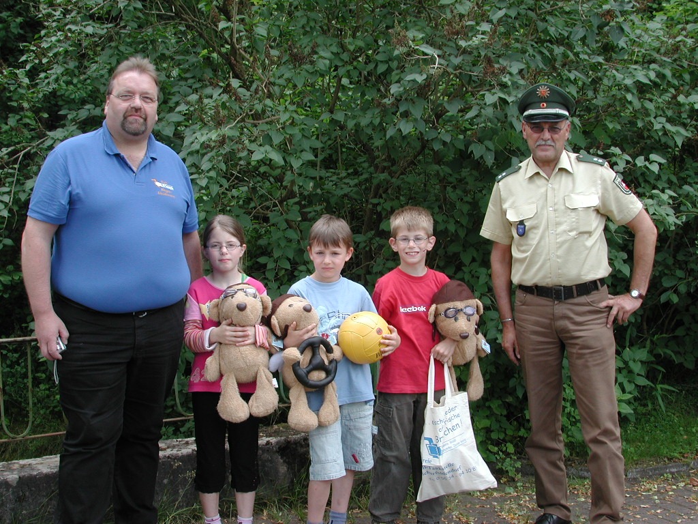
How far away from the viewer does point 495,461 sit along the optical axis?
15.5ft

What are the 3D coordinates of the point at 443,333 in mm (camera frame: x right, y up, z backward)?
(501, -378, -3561)

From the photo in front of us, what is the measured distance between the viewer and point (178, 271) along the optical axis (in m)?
3.12

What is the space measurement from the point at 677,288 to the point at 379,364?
9.44 feet

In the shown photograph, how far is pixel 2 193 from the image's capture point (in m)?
4.22

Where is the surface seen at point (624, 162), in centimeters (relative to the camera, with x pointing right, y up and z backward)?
(162, 59, -396)

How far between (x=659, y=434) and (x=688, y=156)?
2.22 metres

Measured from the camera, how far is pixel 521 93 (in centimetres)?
369

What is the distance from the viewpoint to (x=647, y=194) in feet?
14.0

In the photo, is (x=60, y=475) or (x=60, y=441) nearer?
(x=60, y=475)

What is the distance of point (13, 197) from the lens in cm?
435

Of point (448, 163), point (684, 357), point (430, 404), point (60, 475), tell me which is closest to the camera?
point (60, 475)

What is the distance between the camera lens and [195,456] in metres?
3.79

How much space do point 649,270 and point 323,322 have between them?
1795 mm

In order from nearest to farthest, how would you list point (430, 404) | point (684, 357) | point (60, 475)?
1. point (60, 475)
2. point (430, 404)
3. point (684, 357)

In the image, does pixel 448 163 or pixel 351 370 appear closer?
pixel 351 370

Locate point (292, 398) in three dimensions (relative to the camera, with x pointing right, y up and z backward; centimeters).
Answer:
(-28, -68, -334)

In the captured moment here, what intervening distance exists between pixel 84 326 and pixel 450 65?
2352mm

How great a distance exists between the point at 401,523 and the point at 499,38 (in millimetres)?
2859

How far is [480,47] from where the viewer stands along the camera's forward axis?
3.68 m

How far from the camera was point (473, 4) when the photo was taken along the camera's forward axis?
12.9ft

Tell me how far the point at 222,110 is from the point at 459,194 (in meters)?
1.63

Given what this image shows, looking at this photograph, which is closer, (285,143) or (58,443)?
(285,143)
